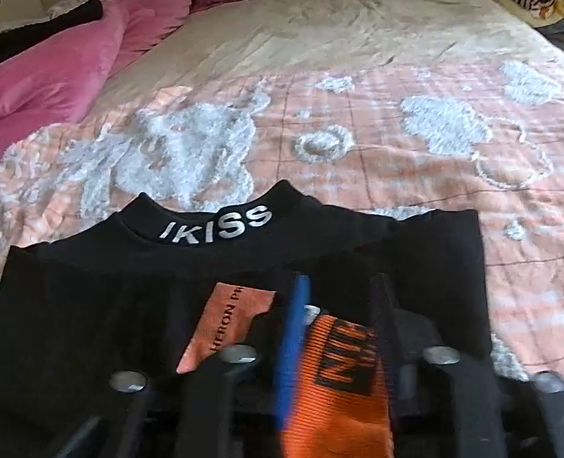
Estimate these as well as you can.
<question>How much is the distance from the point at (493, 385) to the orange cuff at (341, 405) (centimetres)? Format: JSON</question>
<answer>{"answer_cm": 11.0}</answer>
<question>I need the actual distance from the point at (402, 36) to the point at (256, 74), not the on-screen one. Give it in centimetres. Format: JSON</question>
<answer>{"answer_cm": 30.6}</answer>
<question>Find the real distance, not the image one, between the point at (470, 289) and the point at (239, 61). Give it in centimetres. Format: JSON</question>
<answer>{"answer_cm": 61.9}</answer>
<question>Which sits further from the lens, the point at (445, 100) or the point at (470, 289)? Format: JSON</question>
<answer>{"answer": "point at (445, 100)"}</answer>
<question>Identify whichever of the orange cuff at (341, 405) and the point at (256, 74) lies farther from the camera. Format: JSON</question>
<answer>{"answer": "point at (256, 74)"}</answer>
